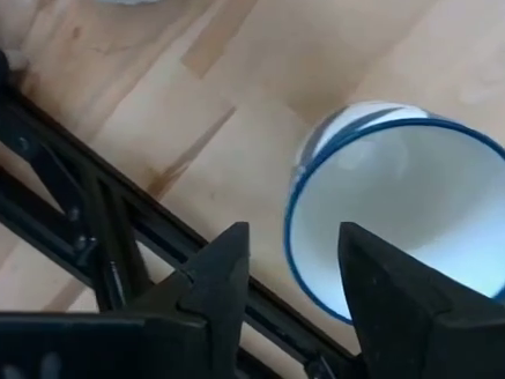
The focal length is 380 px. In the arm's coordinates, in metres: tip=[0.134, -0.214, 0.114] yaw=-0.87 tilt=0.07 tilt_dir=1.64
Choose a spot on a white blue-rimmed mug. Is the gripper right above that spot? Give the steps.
White blue-rimmed mug: at (482, 223)
Going straight down, the gripper lands at: (297, 207)
Error right in the picture ≈ 0.070 m
Error up in the picture ≈ -0.010 m
Picture right, in the arm's axes = (cos(yaw), sin(yaw)) = (cos(-0.87), sin(-0.87)) = (0.645, -0.764)
Picture up, in the arm's axes = (-sin(yaw), cos(yaw)) = (0.764, 0.645)
Move = error right × picture right + error up × picture up = 0.070 × (0.645, -0.764) + (-0.010) × (0.764, 0.645) = (0.038, -0.060) m
Target = tip + move = (0.134, -0.214) + (0.038, -0.060) = (0.172, -0.274) m
Length of the move = √(0.038² + (-0.060)²) = 0.071 m
Lined up (within 0.02 m)? 0.071 ≥ 0.02, so no
